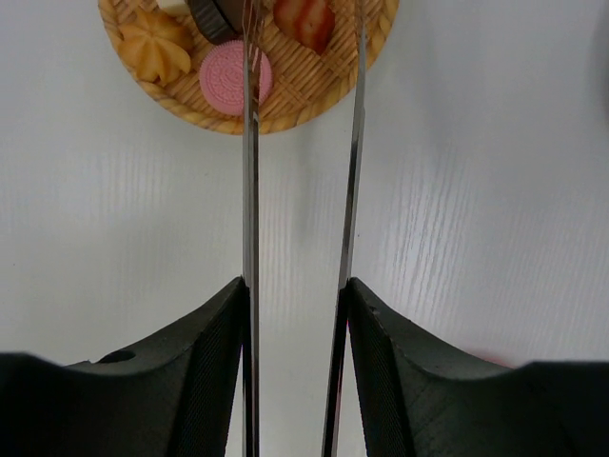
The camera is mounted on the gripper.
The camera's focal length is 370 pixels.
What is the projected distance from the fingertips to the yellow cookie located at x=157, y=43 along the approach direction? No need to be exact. 5in.
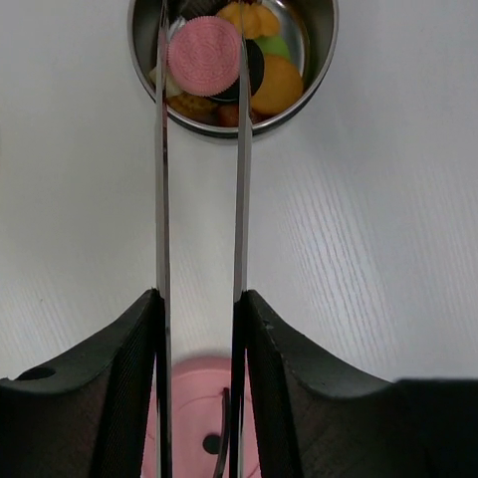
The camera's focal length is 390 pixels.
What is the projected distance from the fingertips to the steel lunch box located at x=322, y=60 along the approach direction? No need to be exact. 6in.
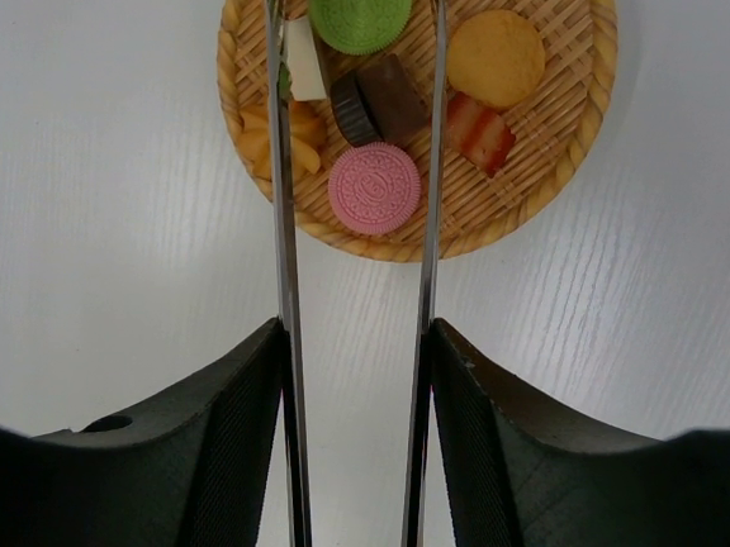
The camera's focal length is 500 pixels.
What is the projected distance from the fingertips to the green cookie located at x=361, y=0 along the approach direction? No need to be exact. 5in.
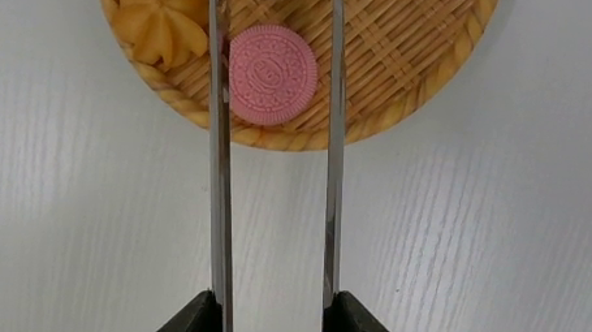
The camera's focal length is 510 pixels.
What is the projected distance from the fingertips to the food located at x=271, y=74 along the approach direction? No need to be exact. 5in.
